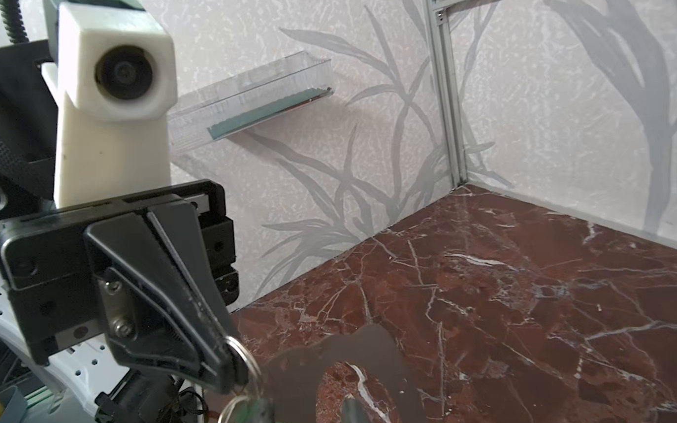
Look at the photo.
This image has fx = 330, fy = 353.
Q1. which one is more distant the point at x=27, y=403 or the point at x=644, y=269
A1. the point at x=27, y=403

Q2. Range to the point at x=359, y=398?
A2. 450 millimeters

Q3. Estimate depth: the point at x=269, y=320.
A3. 633 millimeters

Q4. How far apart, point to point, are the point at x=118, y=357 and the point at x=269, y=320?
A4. 514 millimeters

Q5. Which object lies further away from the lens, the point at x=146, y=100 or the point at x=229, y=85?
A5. the point at x=229, y=85

